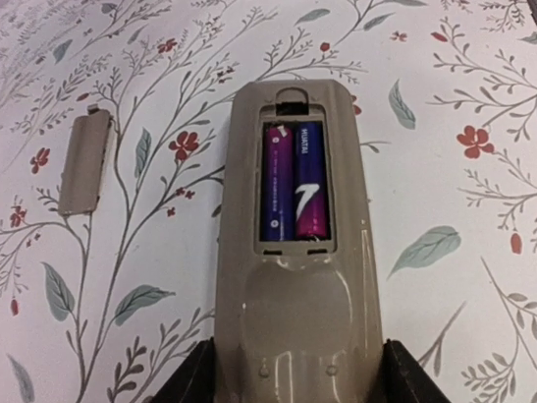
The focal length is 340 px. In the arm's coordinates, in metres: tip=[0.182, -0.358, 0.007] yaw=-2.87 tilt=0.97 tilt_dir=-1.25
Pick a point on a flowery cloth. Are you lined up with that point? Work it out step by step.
Flowery cloth: pixel (101, 300)
Going straight down, the gripper lands at: (299, 357)
Error right in the picture ~ -0.079 m
Error up in the picture ~ 0.016 m
Picture right, in the arm's axes = (cos(yaw), sin(yaw)) = (cos(-2.87), sin(-2.87)) = (-0.963, -0.268)
Picture up, in the arm's axes = (-sin(yaw), cos(yaw)) = (0.268, -0.963)
Move = error right * picture right + error up * picture up = -0.079 * (-0.963, -0.268) + 0.016 * (0.268, -0.963) = (0.080, 0.006) m
Target = tip + move = (0.182, -0.358) + (0.080, 0.006) = (0.262, -0.352) m
Length of the move = sqrt(0.080**2 + 0.006**2) = 0.080 m
Lined up (within 0.02 m)? 0.080 >= 0.02, so no
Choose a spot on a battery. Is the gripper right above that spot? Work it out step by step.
Battery: pixel (311, 200)
Going straight down, the gripper lands at: (299, 357)
Error right in the picture ~ 0.005 m
Error up in the picture ~ 0.046 m
Picture right, in the arm's axes = (cos(yaw), sin(yaw)) = (cos(-2.87), sin(-2.87)) = (-0.963, -0.268)
Picture up, in the arm's axes = (-sin(yaw), cos(yaw)) = (0.268, -0.963)
Move = error right * picture right + error up * picture up = 0.005 * (-0.963, -0.268) + 0.046 * (0.268, -0.963) = (0.008, -0.046) m
Target = tip + move = (0.182, -0.358) + (0.008, -0.046) = (0.190, -0.404) m
Length of the move = sqrt(0.008**2 + (-0.046)**2) = 0.047 m
Lined up (within 0.02 m)? 0.047 >= 0.02, so no
